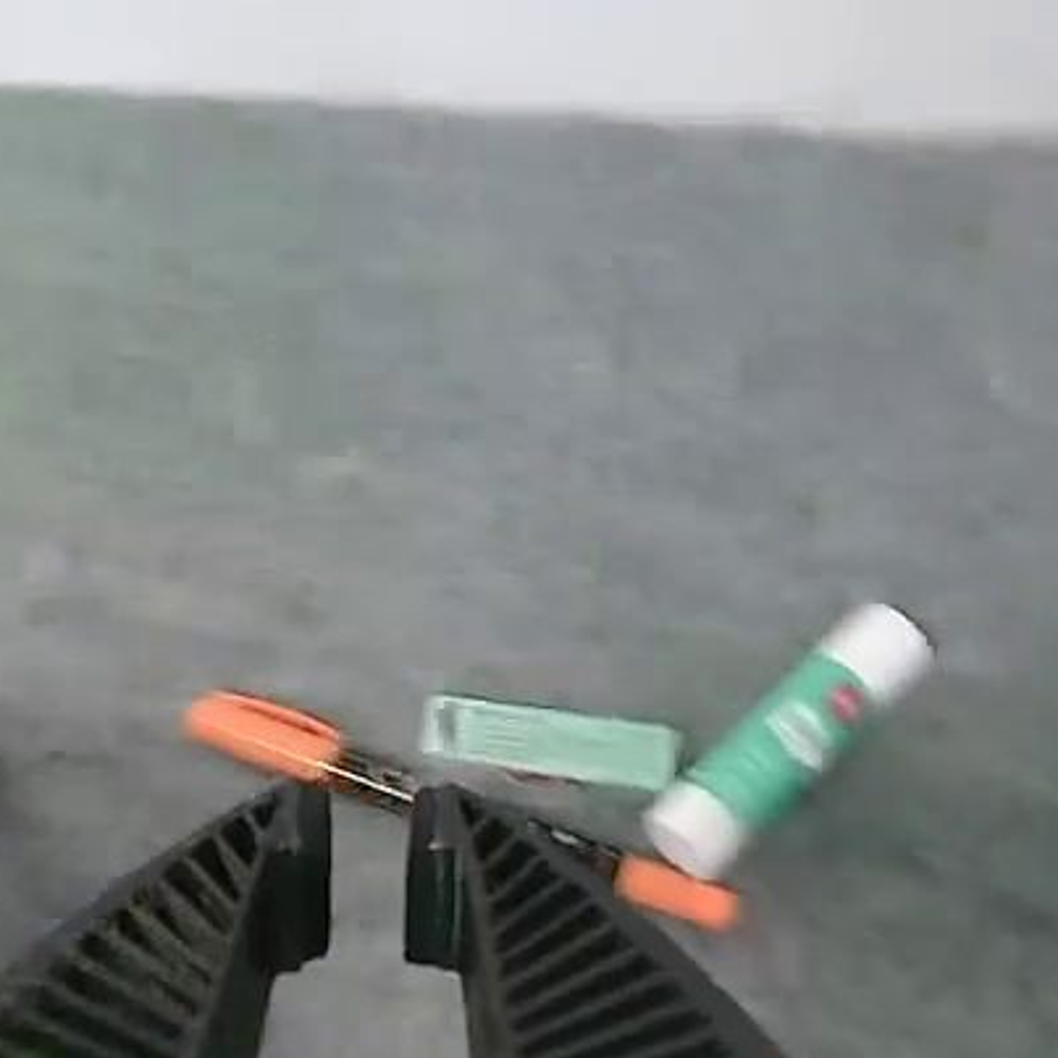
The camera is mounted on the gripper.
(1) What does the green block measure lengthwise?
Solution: Looks like 0.067 metres.
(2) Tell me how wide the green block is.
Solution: The green block: about 0.017 metres.
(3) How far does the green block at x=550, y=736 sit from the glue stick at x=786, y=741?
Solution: Around 0.056 metres, point to point.
